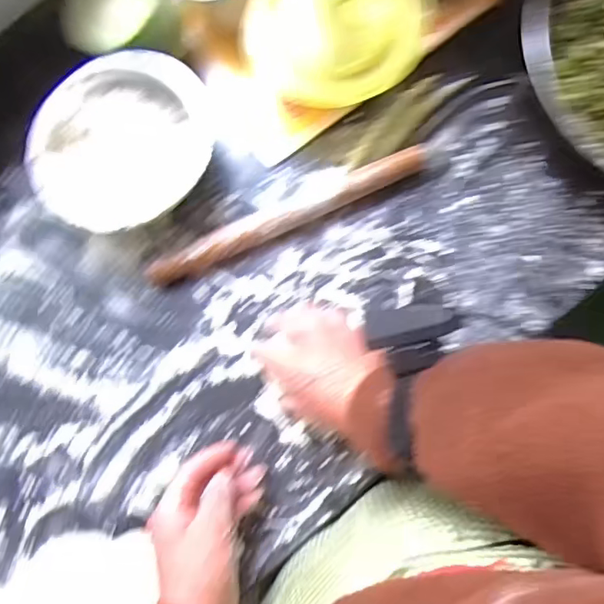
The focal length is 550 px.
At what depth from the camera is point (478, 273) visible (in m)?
0.51

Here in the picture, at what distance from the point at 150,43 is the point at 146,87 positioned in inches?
1.50

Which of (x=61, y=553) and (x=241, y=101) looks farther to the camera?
(x=241, y=101)

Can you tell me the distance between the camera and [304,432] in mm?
506

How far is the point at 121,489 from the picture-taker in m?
0.51

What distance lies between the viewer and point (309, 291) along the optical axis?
522mm

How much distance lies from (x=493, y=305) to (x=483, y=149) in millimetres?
152

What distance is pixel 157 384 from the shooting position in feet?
1.70

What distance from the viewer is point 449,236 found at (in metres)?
0.52

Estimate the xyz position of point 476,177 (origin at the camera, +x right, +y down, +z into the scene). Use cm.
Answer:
(16.8, -12.0, 52.3)

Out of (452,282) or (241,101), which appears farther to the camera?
(241,101)

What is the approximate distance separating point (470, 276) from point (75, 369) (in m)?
0.39

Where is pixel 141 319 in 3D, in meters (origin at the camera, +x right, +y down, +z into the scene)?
(-0.155, 0.017, 0.527)

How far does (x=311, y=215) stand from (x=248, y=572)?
13.04 inches

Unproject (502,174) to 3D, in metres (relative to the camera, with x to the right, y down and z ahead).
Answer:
(0.193, -0.123, 0.521)

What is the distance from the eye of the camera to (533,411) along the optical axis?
0.29 m

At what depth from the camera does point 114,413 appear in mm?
518

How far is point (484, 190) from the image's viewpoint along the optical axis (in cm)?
52.1

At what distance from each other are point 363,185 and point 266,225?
9.7 centimetres

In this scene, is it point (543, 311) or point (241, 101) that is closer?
point (543, 311)

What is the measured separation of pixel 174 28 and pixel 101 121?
112mm
